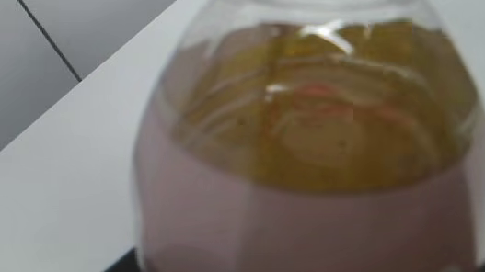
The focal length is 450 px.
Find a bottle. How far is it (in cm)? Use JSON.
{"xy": [309, 86], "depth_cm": 36.4}
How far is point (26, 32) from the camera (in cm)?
49.1
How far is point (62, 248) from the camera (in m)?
0.307
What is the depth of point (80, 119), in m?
0.433
